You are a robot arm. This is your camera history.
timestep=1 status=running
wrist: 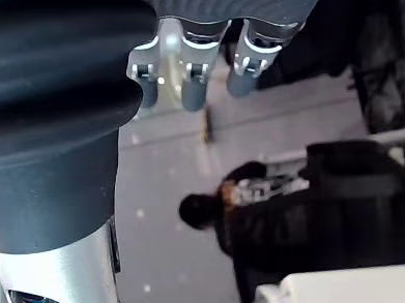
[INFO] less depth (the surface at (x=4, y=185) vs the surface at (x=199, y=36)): The surface at (x=4, y=185)
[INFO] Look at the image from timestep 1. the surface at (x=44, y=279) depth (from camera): 8.1 cm
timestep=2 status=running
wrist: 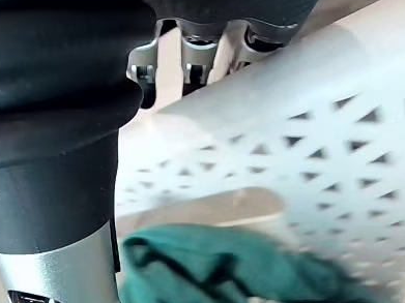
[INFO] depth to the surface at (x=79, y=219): 5.7 cm
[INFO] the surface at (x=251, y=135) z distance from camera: 12.6 cm
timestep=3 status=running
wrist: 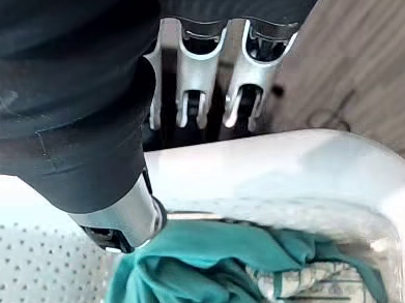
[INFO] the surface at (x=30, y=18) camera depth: 4.2 cm
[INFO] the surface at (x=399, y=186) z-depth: 11.3 cm
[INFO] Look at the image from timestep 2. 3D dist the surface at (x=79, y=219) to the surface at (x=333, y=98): 8.8 cm
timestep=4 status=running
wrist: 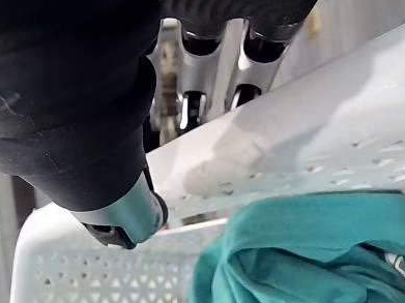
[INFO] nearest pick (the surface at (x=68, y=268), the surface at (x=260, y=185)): The surface at (x=260, y=185)
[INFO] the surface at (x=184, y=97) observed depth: 15.0 cm
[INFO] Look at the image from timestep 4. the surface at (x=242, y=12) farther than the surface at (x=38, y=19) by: 5.2 cm
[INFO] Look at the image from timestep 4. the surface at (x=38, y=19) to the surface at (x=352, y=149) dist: 8.4 cm
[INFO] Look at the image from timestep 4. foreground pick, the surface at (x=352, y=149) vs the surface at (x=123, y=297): The surface at (x=352, y=149)
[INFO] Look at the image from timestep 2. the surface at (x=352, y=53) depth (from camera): 10.4 cm
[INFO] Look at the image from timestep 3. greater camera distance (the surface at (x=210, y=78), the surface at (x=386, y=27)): The surface at (x=386, y=27)
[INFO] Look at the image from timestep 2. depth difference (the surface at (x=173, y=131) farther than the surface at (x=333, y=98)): 2.6 cm
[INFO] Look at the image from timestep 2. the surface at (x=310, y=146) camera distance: 12.5 cm
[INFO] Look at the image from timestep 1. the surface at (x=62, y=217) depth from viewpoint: 7.2 cm
